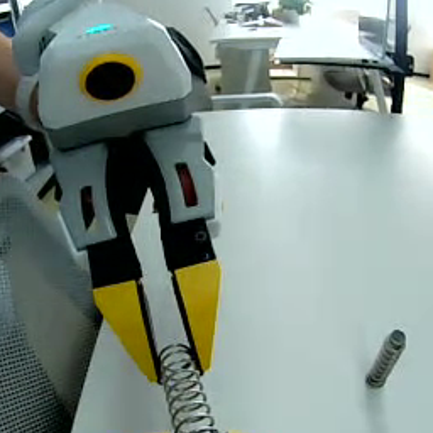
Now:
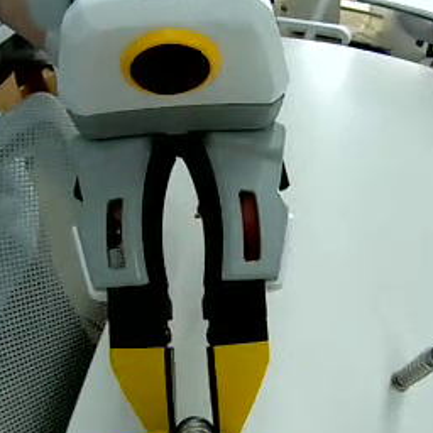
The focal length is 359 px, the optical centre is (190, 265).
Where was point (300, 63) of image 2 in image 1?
[234, 131]
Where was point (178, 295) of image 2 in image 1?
hidden
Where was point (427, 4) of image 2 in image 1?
[343, 52]
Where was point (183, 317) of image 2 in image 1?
hidden
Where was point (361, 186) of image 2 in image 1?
[303, 224]
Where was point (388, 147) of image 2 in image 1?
[324, 187]
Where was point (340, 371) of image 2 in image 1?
[315, 382]
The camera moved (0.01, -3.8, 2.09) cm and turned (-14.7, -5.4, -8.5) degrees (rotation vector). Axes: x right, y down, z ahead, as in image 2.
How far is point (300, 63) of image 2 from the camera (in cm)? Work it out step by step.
In image 1: (234, 131)
Lens distortion: too large to triangulate
Depth ≈ 49.3 cm
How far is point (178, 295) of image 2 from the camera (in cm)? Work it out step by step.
In image 1: hidden, so can't triangulate
Depth ≈ 28.4 cm
